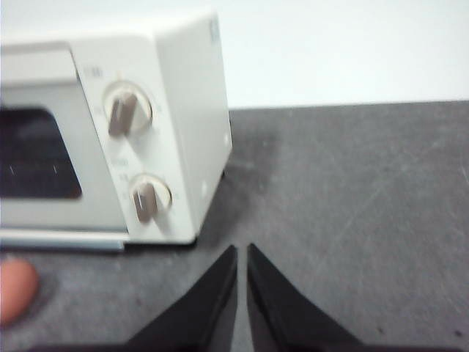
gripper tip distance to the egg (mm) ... 247
